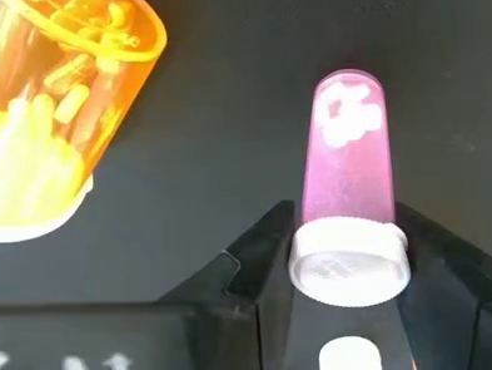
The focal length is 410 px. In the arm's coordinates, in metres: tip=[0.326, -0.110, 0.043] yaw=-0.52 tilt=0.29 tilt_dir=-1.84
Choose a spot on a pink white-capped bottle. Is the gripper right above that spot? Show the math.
Pink white-capped bottle: at (348, 262)
Going straight down, the gripper lands at: (341, 218)
Gap right in the picture ~ -0.003 m
Gap up in the picture ~ 0.015 m, ignoring height (the point only appears below the landing spot because of the viewpoint)
Picture right, in the arm's axes = (cos(yaw), sin(yaw)) = (cos(-0.52), sin(-0.52)) = (0.868, -0.497)
Picture up, in the arm's axes = (-sin(yaw), cos(yaw)) = (0.497, 0.868)
Move = gap right * picture right + gap up * picture up = -0.003 * (0.868, -0.497) + 0.015 * (0.497, 0.868) = (0.005, 0.015) m
New position = tip + move = (0.326, -0.110) + (0.005, 0.015) = (0.331, -0.095) m
Distance to move = sqrt(0.005**2 + 0.015**2) = 0.016 m
Lined up (within 0.02 m)? 0.016 < 0.02, so yes
